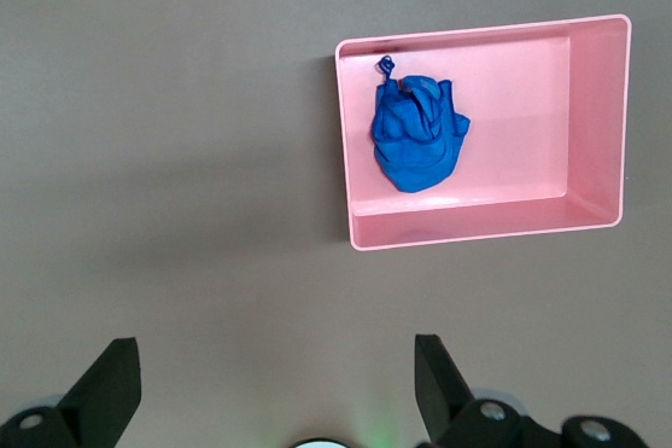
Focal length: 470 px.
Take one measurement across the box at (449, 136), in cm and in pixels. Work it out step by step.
Physical size ≈ 33.0 cm
Opposite edges: (343, 146), (625, 120)
Apparent size = √((625 − 343)² + (146 − 120)²) = 283 px
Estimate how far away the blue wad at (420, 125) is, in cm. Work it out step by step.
Physical size ≈ 15.2 cm
Opposite edges: (414, 191), (425, 76)
Apparent size = √((425 − 414)² + (191 − 76)²) = 116 px
Depth = focal length × physical size / apparent size = 470 × 15.2 / 116 = 61.6 cm
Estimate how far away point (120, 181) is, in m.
0.634
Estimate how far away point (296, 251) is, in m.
0.657
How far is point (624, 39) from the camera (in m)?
0.504
